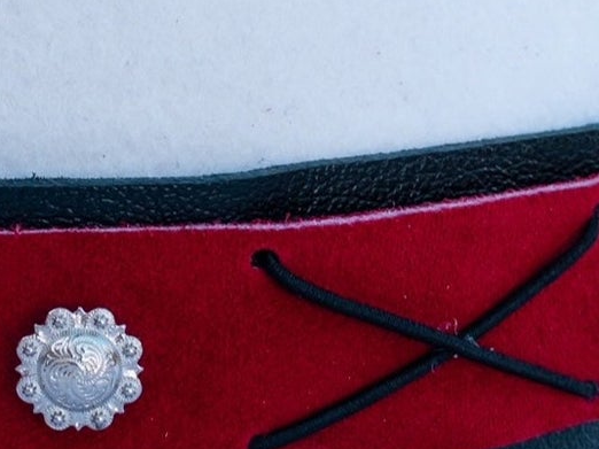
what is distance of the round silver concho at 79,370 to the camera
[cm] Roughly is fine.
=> 27 centimetres.
